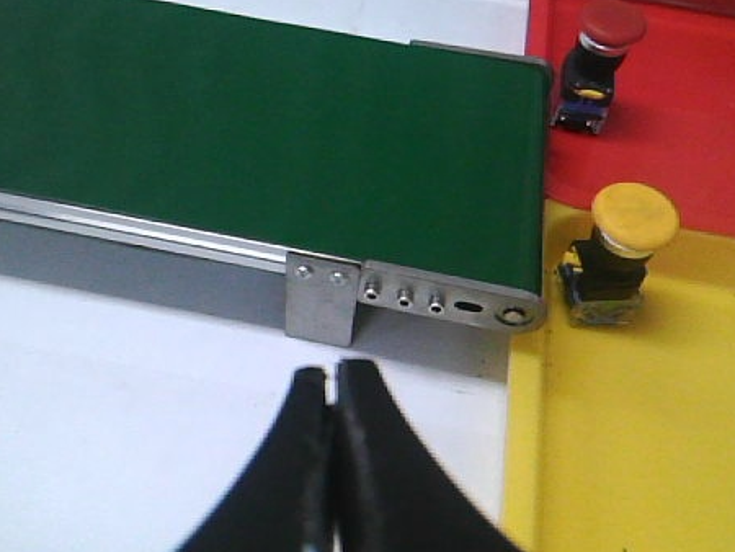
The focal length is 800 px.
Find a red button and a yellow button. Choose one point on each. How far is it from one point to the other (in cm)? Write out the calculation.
Red button: at (613, 22), depth ≈ 44.9 cm
Yellow button: at (637, 218), depth ≈ 36.0 cm
Difference in the image plane ≈ 10.9 cm
Depth difference = 44.9 − 36.0 = 8.9 cm
Distance = √(difference in the image plane² + depth difference²) = √(10.9² + 8.9²) = 14.1 cm
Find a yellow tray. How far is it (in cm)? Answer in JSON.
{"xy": [681, 462], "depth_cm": 36.6}
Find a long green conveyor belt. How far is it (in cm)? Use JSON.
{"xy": [271, 136], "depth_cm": 39.2}
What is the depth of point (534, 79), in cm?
42.8
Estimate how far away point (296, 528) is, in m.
0.073
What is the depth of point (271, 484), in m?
0.081
